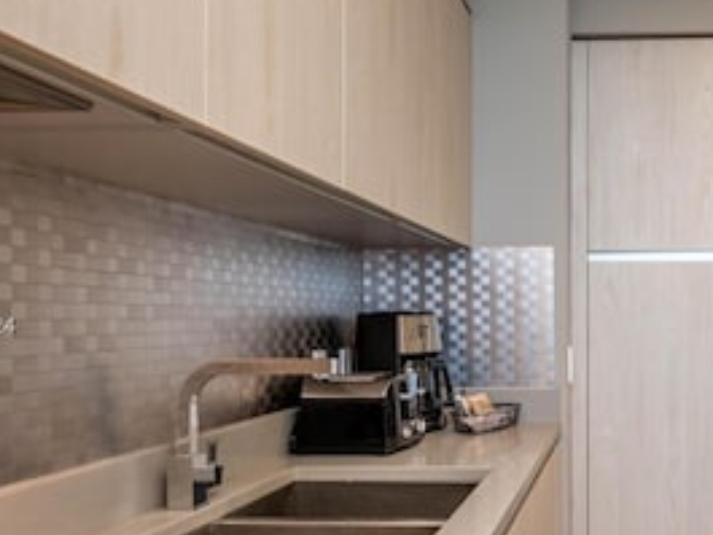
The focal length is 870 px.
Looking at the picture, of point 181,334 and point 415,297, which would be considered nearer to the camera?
point 181,334

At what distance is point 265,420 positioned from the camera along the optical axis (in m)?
2.18

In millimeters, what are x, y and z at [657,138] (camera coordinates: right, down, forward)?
(1075, -463, 3003)

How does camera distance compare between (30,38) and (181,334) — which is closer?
(30,38)

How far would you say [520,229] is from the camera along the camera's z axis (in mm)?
2852

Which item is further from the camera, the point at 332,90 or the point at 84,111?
the point at 332,90

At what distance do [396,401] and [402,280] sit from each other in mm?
791

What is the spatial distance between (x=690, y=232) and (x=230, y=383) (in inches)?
68.3

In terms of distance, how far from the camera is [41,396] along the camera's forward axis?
146 centimetres

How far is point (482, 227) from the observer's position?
9.47ft

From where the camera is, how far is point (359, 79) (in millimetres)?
1727

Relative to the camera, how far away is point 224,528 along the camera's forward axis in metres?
1.61

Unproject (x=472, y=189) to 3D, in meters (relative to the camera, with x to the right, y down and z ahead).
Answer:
(0.39, -0.26, 2.90)

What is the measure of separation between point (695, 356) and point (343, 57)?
6.23 ft

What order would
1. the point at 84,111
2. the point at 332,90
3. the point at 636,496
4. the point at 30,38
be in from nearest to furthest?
the point at 30,38
the point at 84,111
the point at 332,90
the point at 636,496

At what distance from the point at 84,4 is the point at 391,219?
122 cm

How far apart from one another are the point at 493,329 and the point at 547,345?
0.19 m

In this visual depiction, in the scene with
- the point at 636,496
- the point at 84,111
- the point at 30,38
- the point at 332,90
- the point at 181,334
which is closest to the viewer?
the point at 30,38

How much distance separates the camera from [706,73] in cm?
298

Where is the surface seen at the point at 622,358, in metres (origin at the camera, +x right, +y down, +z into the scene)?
(0.96, 0.33, 3.00)

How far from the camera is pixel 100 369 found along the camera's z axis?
5.25 ft

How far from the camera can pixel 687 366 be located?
2.93 m

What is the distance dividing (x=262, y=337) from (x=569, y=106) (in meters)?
1.45
